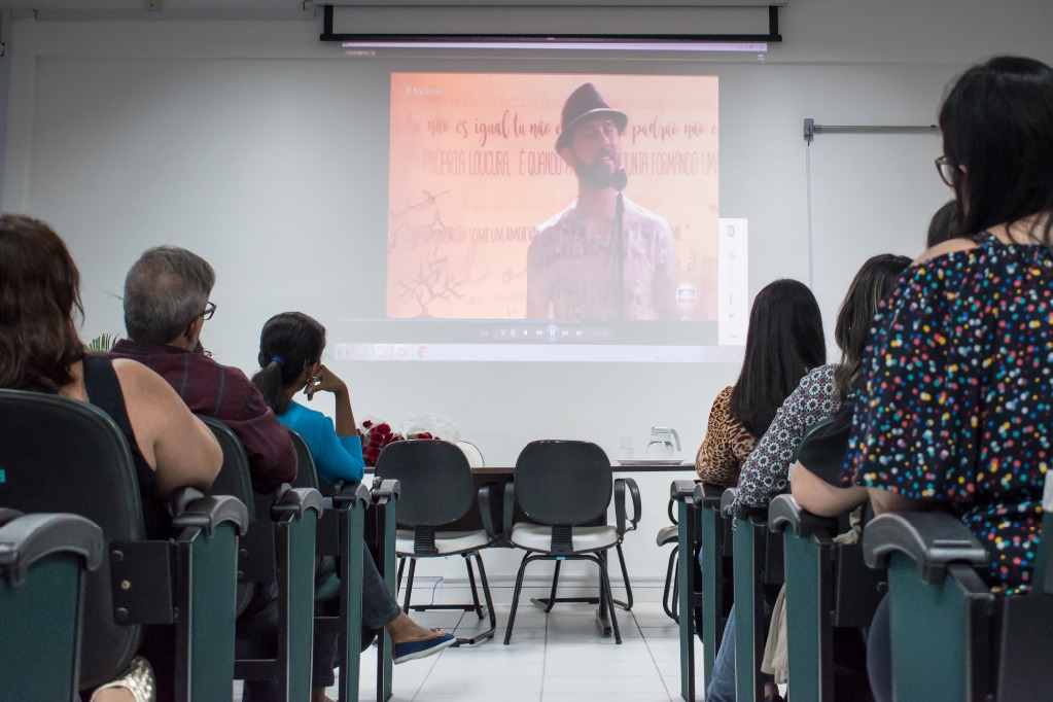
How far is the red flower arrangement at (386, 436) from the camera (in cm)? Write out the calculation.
Endpoints: (367, 467), (440, 437)
Real span ≈ 34.8 cm
Span in pixels = √((440 − 367)² + (467 − 437)²) = 79 px
Focal length ≈ 930 px
Distance = focal length × real span ÷ span in pixels = 930 × 34.8 ÷ 79 = 409.7 cm
